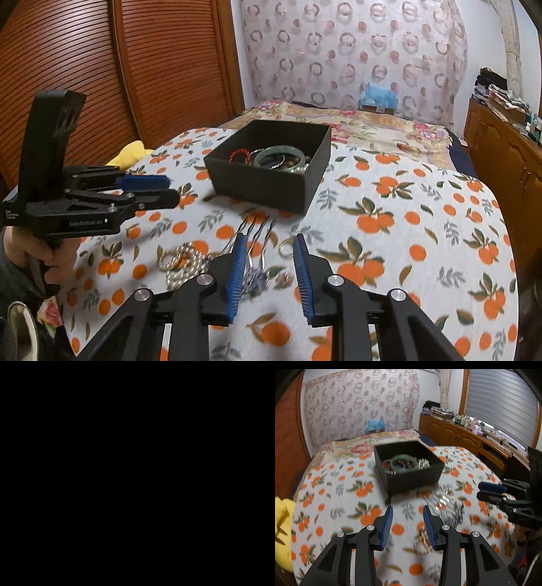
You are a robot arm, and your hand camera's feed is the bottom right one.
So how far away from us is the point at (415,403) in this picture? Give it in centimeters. 167.7
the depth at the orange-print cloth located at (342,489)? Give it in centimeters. 20.5
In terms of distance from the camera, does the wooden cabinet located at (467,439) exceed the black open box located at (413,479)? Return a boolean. true
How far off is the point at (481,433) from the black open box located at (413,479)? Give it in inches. 59.4
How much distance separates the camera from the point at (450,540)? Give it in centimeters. 6.1
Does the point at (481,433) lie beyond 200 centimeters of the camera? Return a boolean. false
